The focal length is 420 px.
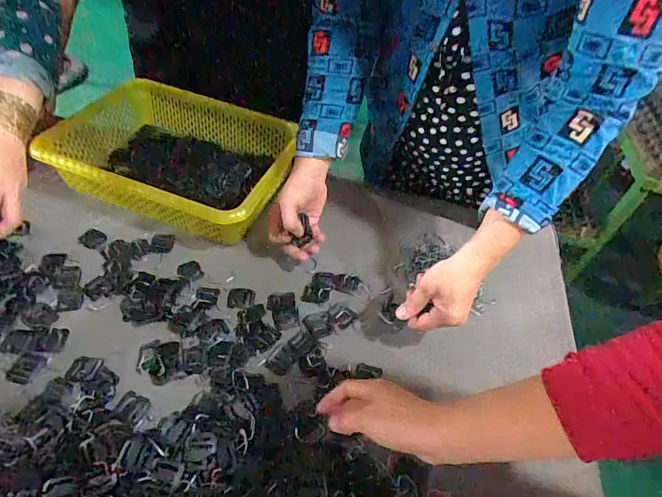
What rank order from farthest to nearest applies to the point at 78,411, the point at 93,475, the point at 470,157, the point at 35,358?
1. the point at 470,157
2. the point at 35,358
3. the point at 78,411
4. the point at 93,475

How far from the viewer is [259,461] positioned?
1.401 ft

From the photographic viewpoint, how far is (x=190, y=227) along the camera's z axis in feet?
2.111

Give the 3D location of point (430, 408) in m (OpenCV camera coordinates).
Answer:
(0.085, 0.137, 0.356)

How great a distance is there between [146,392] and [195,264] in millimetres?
190

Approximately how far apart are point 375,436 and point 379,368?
0.170m

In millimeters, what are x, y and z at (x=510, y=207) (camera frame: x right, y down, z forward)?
(197, -45, 459)

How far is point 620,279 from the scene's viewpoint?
1.298 m

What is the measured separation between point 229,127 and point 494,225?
51.5cm

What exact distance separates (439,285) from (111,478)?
38.9 cm

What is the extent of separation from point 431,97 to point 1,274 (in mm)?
638

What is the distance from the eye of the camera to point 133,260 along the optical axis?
60.3 cm

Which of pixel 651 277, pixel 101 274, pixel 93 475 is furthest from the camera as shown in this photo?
pixel 651 277

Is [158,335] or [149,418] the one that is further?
[158,335]

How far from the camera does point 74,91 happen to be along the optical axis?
865mm

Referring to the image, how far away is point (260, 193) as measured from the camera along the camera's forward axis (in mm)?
658

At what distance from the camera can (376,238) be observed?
70.0 centimetres

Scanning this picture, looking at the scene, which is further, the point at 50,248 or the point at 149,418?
the point at 50,248

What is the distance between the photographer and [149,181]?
0.716m

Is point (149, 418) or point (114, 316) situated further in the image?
point (114, 316)

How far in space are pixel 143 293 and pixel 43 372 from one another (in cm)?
14.1

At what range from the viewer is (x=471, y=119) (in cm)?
59.7

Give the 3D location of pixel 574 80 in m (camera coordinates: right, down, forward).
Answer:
(0.255, -0.175, 0.437)
